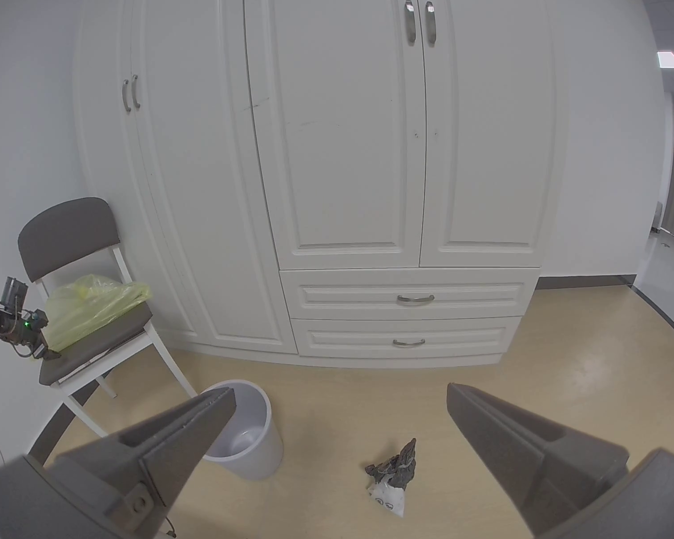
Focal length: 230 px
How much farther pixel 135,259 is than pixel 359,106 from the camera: 10.7 in.
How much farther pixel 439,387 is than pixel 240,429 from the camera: 4.9 in.
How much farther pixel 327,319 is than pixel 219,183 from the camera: 6.9 in.
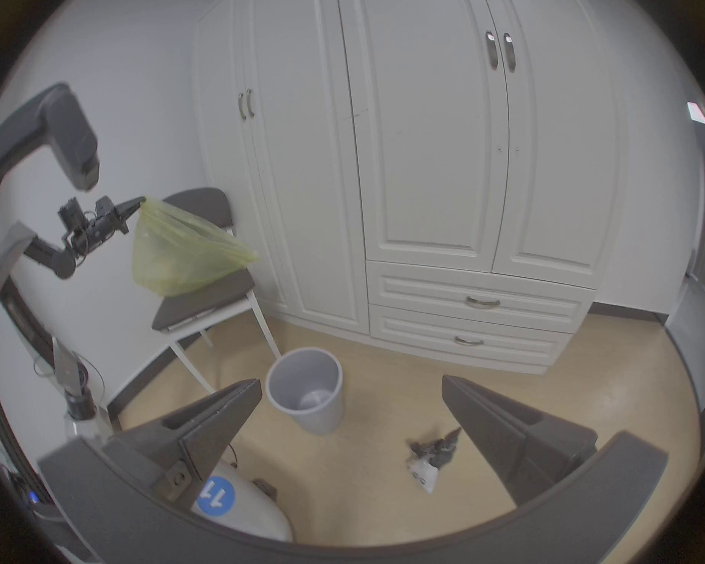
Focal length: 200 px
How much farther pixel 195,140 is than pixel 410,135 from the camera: 9.9 in.
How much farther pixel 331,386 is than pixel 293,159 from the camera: 3.9 in.
